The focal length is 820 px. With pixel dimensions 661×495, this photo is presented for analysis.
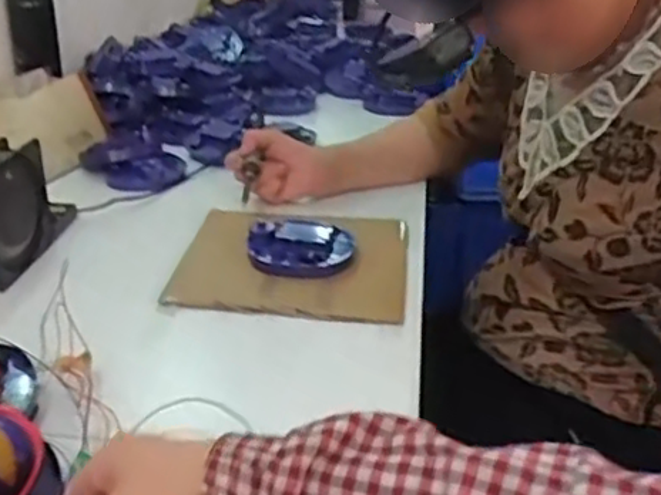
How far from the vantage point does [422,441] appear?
36.7 centimetres

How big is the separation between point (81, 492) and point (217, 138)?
0.729 metres

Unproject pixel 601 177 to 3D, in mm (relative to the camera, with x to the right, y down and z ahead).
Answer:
(237, -62, 724)

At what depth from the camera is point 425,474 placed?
1.170ft

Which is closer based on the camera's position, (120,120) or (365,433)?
(365,433)

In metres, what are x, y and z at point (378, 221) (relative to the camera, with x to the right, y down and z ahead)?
(0.053, -0.029, 0.907)

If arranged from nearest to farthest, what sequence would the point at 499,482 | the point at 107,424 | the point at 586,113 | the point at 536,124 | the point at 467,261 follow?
the point at 499,482
the point at 107,424
the point at 586,113
the point at 536,124
the point at 467,261

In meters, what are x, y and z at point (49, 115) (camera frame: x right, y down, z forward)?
(-0.362, -0.170, 1.040)

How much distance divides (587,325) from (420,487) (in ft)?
1.624

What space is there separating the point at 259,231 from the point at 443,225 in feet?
2.040

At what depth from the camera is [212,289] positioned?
758mm

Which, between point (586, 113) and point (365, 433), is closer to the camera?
point (365, 433)

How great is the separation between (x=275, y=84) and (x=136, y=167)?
409 mm

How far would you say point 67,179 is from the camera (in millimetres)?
1026

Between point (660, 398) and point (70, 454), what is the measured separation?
53.6 centimetres

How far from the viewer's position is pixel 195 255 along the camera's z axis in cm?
79.7

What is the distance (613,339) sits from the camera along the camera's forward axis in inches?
31.10

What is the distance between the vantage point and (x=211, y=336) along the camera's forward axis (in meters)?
0.731

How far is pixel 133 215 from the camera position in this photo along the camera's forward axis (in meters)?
0.871

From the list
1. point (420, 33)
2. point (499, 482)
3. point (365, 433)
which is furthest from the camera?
point (420, 33)

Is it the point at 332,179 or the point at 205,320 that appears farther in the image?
the point at 332,179

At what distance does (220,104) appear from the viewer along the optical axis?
1269mm

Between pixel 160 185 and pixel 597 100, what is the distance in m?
0.525
